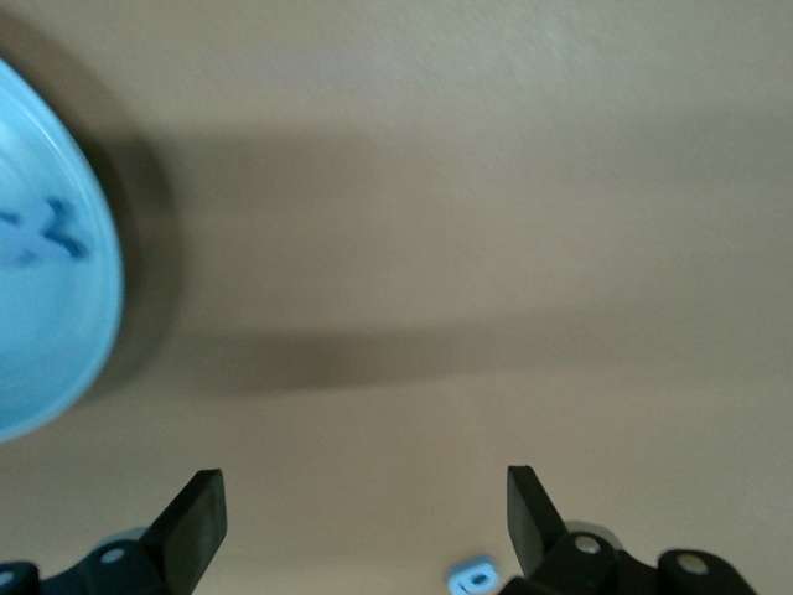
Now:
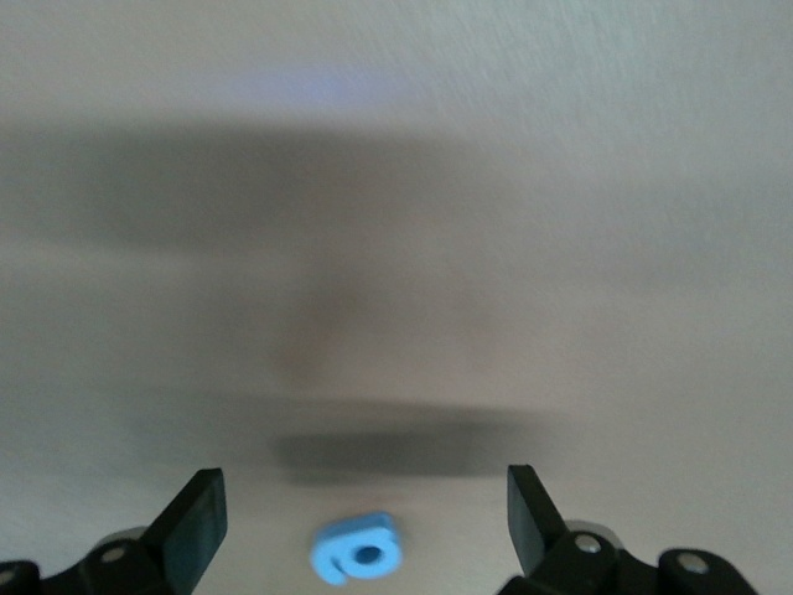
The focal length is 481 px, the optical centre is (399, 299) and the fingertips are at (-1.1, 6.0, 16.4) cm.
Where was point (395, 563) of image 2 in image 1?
[495, 582]
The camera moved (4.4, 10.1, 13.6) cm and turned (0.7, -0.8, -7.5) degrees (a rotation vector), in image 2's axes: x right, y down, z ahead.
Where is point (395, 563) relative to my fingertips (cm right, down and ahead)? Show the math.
Same point in image 1: (495, 582)
Lens distortion: small
Without the rotation = (495, 582) rotated by (-0.7, 0.8, 7.5) degrees = (464, 601)
Parallax in x = 464 − 395 = 69 px
Pixels from centre = 464 − 399 = 65 px
Depth = (focal length × move right − pixels from centre × move ahead) / parallax = (481 × 4.4 − 65 × 13.6) / 69 = (2116.4 − 884) / 69 = 1232.4 / 69 = 17.9 cm
Right of the camera = (x − centre x) × depth / focal length = (395 − 399) × 17.9 / 481 = -0.1 cm
Down from the camera = (y − centre y) × depth / focal length = (563 − 299) × 17.9 / 481 = 9.8 cm
From the fingertips = (right, down, depth) − fingertips = (-0.1, 9.8, 17.9) − (-1.1, 6.0, 16.4) = (1.0, 3.8, 1.5) cm
Between the fingers? no
